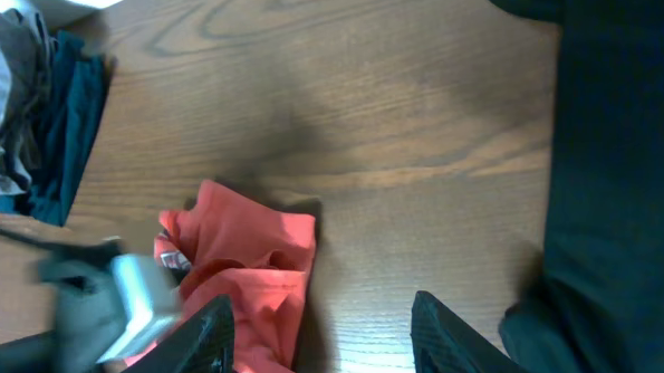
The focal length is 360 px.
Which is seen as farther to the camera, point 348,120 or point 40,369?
point 348,120

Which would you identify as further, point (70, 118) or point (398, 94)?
point (70, 118)

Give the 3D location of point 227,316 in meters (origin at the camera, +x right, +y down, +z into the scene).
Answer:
(-0.026, 0.032, 0.088)

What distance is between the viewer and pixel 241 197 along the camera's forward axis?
38.4 cm

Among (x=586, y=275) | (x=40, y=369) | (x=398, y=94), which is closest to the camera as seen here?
(x=40, y=369)

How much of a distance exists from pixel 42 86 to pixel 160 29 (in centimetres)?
17.4

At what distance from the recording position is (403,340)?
31.4cm

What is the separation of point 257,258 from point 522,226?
23.5cm

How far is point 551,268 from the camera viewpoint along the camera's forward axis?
0.920 ft

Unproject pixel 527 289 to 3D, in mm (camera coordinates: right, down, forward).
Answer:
(154, 82, 289)

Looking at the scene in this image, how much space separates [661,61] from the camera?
0.281 m

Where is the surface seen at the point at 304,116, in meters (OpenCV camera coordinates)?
(-0.030, -0.075, 0.391)

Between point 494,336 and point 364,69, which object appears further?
point 364,69

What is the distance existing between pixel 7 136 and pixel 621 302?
2.142 ft

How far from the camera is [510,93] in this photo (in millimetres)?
322

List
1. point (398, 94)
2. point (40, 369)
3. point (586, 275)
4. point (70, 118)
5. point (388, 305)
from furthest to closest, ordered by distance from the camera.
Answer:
point (70, 118), point (398, 94), point (388, 305), point (586, 275), point (40, 369)

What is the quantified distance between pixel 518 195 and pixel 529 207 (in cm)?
1.2

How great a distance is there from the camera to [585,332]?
257mm

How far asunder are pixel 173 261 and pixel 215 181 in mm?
104

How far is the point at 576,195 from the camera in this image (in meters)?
0.286

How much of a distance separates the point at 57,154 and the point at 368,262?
451mm

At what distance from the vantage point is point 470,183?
31.9cm

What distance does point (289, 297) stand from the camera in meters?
0.319
